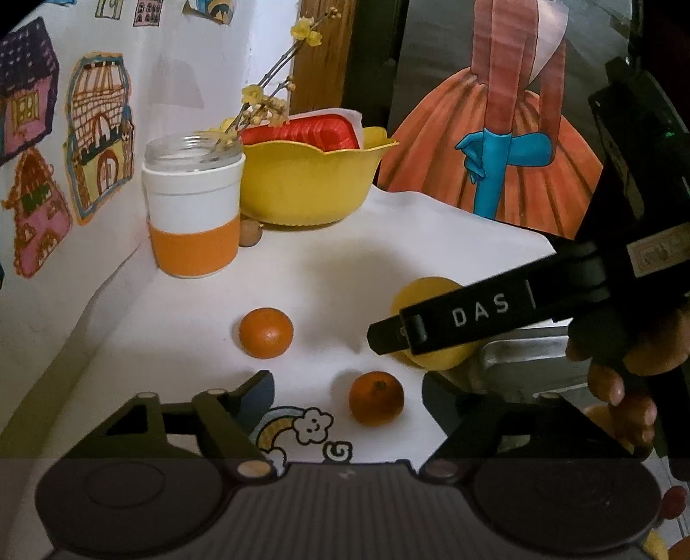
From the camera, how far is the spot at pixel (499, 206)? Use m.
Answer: 0.695 m from the camera.
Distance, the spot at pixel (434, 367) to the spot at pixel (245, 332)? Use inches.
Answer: Looks like 4.5 in.
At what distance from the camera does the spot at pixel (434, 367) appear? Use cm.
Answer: The spot at pixel (434, 367) sits about 18.8 cm away.
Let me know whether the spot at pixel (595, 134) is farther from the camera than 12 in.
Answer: Yes.
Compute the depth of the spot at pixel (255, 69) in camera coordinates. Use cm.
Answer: I'd estimate 36.1 cm.
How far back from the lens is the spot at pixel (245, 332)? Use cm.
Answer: Approximately 17.8 cm.
